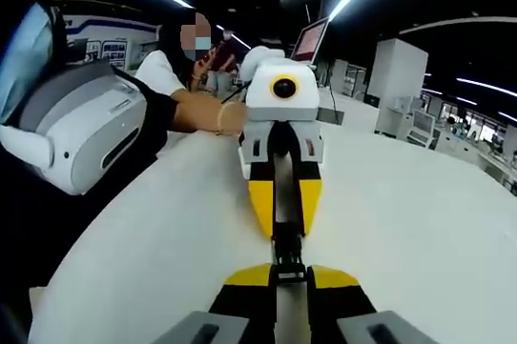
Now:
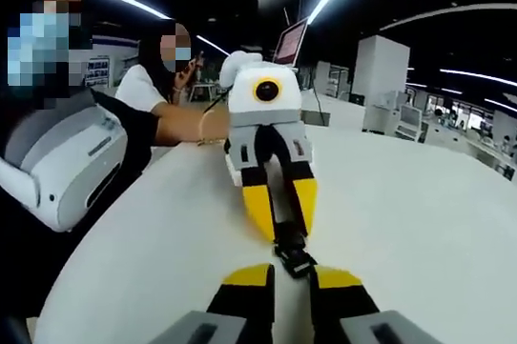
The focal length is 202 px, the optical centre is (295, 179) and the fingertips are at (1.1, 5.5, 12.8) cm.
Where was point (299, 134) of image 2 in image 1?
[313, 134]
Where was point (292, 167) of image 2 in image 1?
[300, 166]
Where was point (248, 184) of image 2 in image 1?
[255, 178]
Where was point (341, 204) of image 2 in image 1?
[345, 200]
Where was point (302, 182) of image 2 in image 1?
[308, 182]
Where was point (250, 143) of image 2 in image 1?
[264, 138]
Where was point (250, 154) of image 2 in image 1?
[262, 149]
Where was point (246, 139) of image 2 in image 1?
[260, 134]
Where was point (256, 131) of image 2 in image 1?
[271, 126]
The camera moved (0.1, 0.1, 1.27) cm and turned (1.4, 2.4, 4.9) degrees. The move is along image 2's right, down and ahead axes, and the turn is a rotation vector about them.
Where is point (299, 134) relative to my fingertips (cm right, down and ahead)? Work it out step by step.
Same point in image 1: (313, 134)
Lens distortion: small
With the camera's turn undone = (313, 134) rotated by (-1.4, -2.4, -4.9) degrees = (301, 138)
Shift in y = 138 - 134 = 4 px, too small to triangulate
Estimated depth ~ 20.0 cm
Right of the camera = (x - centre x) * depth / focal length = (299 - 295) * 20.0 / 202 = 0.4 cm
Down from the camera = (y - centre y) * depth / focal length = (134 - 179) * 20.0 / 202 = -4.5 cm
Offset = (right, down, depth) - fingertips = (0.4, -4.5, 20.0) - (1.1, 5.5, 12.8) = (-0.7, -10.0, 7.2) cm
Between the fingers? no
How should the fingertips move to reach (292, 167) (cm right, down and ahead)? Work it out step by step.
Same point in image 1: (300, 166)
Lens distortion: small
With the camera's turn undone = (300, 166) rotated by (-1.4, -2.4, -4.9) degrees = (291, 171)
Shift in y = 171 - 167 = 4 px, too small to triangulate
Estimated depth ~ 18.6 cm
Right of the camera = (x - centre x) * depth / focal length = (292 - 295) * 18.6 / 202 = -0.3 cm
Down from the camera = (y - centre y) * depth / focal length = (167 - 179) * 18.6 / 202 = -1.1 cm
Offset = (right, down, depth) - fingertips = (-0.3, -1.1, 18.6) - (1.1, 5.5, 12.8) = (-1.4, -6.6, 5.8) cm
Between the fingers? no
